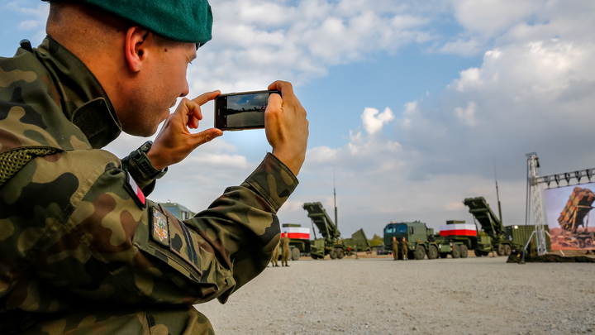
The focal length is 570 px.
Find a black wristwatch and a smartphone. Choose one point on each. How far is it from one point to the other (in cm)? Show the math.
Black wristwatch: pixel (145, 162), depth ≈ 93.5 cm
Smartphone: pixel (241, 110), depth ≈ 92.7 cm
Gap in the image plane ≈ 17.9 cm
Depth gap = 93.5 - 92.7 = 0.8 cm
Total distance = √(gap in the image plane² + depth gap²) = √(17.9² + 0.8²) = 17.9 cm
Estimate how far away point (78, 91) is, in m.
0.693
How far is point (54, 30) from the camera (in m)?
0.710
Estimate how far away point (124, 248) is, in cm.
61.1
